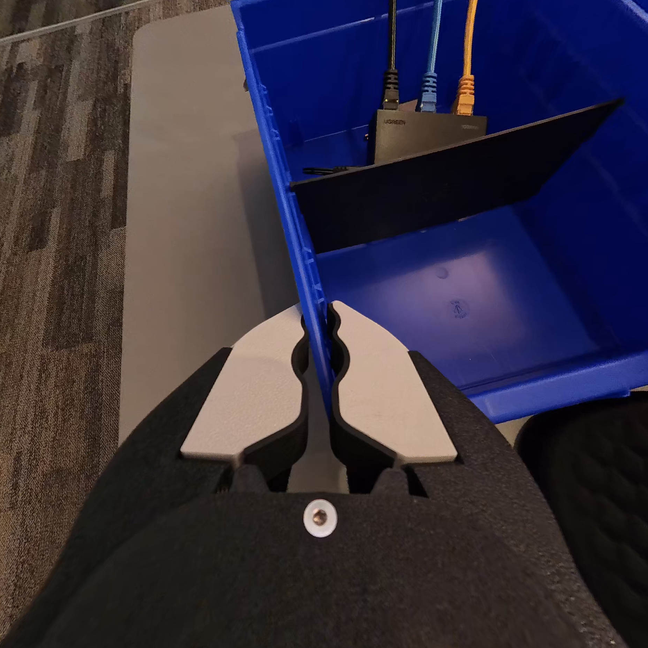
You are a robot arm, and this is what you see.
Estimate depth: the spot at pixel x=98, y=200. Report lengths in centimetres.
It's 128.1 centimeters away.
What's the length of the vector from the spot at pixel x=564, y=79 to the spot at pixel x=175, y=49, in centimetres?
Approximately 42.3 centimeters.
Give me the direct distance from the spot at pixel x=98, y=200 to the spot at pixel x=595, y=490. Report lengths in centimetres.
Straight line: 176.5 centimeters.
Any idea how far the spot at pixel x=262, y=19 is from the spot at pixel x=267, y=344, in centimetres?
Roughly 23.5 centimeters in a straight line.
